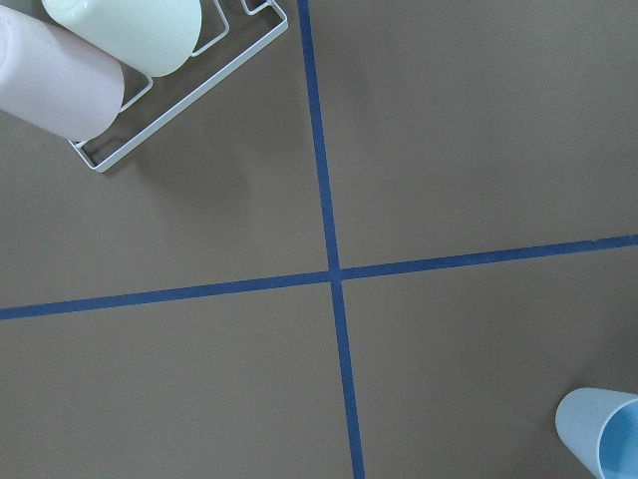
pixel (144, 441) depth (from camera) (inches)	16.3
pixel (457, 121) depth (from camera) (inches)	16.9
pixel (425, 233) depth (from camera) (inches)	16.6
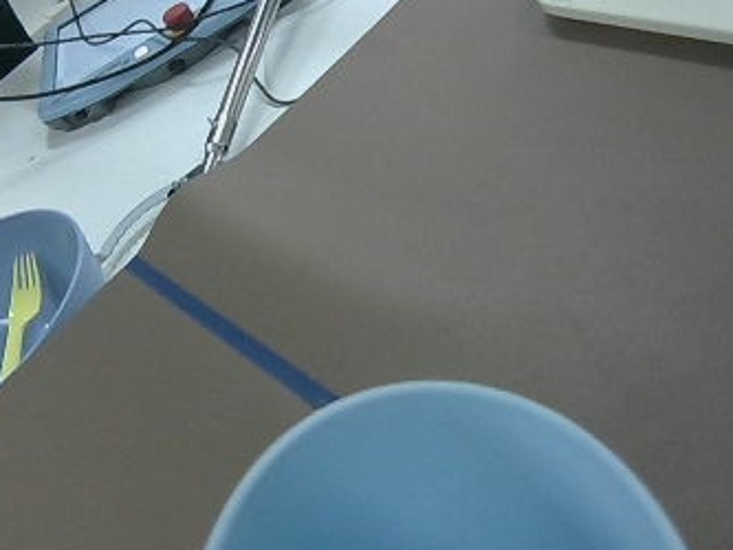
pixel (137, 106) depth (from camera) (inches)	37.4
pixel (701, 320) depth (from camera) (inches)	14.8
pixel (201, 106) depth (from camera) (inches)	35.0
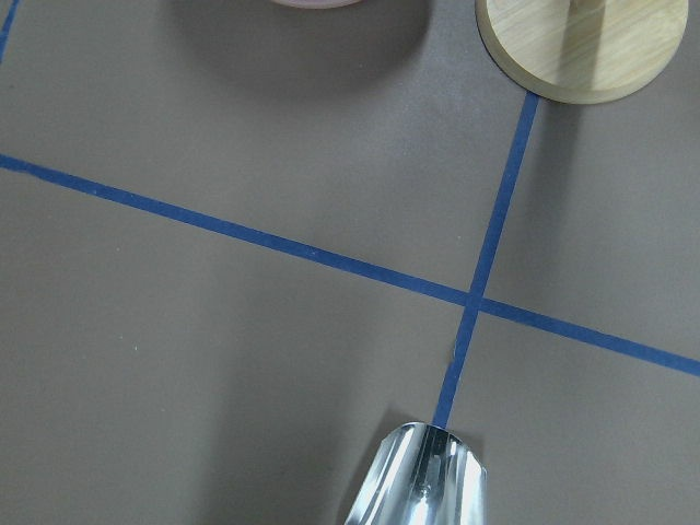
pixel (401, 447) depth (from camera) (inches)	13.1
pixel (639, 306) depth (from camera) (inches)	13.8
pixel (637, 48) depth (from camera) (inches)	14.0
